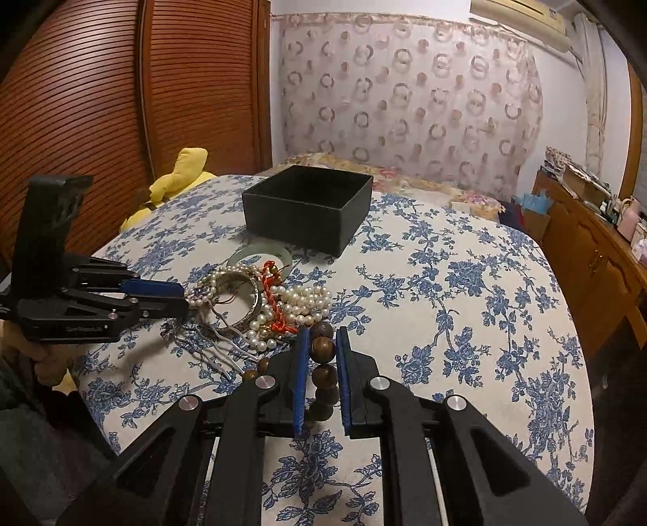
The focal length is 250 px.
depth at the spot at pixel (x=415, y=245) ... 29 centimeters
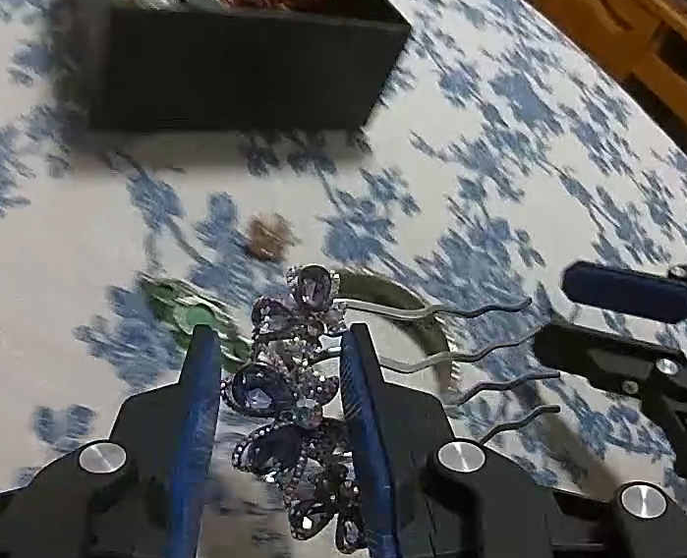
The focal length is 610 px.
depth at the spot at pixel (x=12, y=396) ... 14 centimeters
